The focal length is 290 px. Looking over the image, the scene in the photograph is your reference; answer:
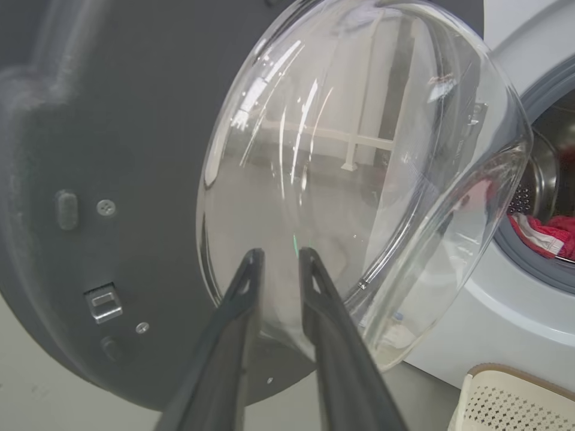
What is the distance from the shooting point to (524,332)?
0.460 meters

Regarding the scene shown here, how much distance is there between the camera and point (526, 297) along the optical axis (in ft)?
1.491

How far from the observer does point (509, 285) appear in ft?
1.516

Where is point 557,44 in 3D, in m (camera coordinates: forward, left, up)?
(0.302, -0.294, 0.186)

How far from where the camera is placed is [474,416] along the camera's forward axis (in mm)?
533

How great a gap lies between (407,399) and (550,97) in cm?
55.0

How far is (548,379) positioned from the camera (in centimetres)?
46.8

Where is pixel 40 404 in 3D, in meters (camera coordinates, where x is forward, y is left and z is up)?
(0.486, 0.432, -0.332)

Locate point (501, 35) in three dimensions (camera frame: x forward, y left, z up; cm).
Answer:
(31.1, -23.7, 19.9)

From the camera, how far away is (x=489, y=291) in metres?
0.481

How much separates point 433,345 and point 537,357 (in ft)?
0.514

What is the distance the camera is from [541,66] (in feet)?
1.049

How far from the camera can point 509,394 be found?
19.58 inches

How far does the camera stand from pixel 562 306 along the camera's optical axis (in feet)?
1.417
